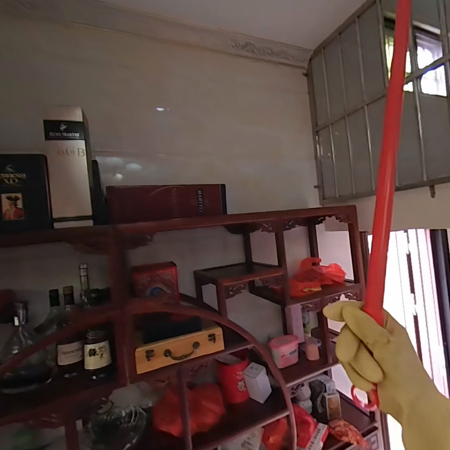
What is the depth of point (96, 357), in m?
0.796
